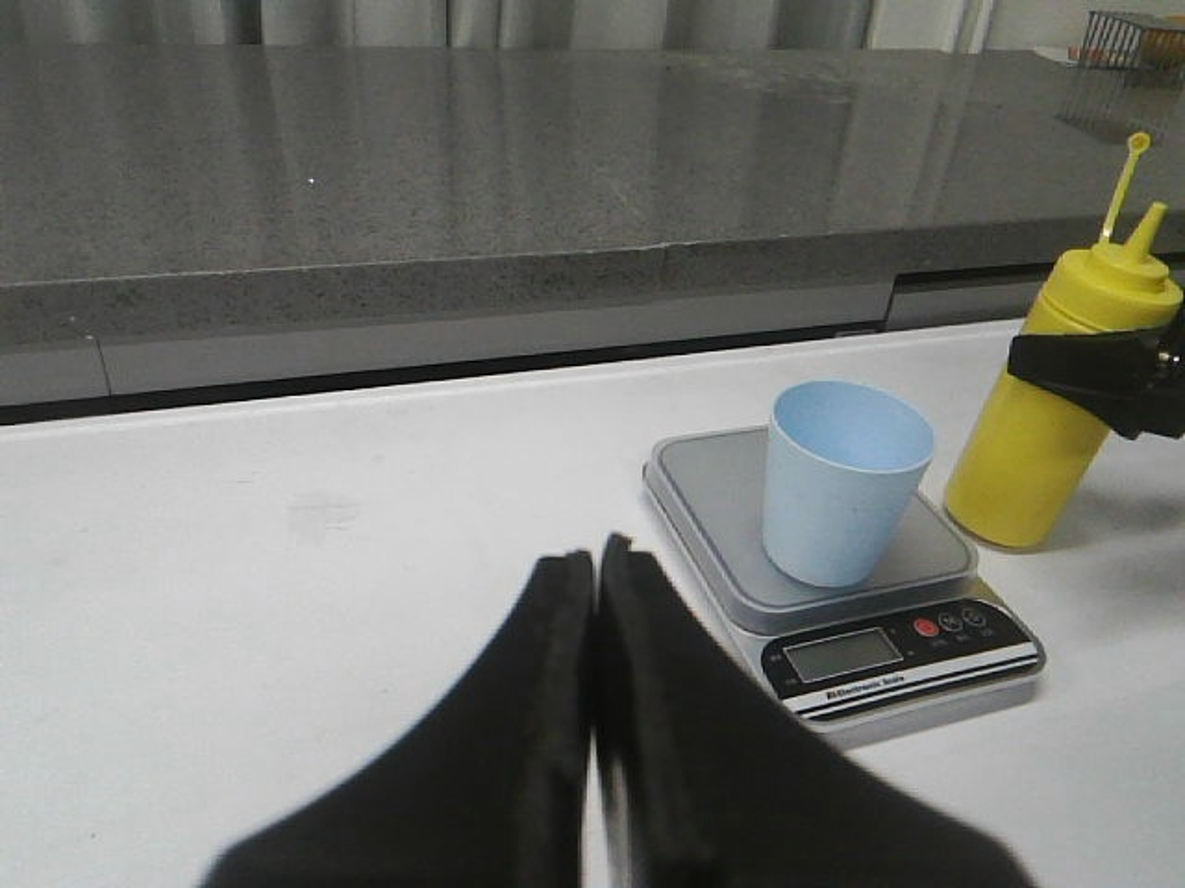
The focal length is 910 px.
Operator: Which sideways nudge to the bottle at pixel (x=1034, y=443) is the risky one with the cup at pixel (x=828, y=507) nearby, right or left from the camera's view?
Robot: left
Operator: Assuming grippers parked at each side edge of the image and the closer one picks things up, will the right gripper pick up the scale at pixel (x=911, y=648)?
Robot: yes
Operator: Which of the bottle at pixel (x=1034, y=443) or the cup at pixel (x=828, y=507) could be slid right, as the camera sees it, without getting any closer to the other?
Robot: the bottle
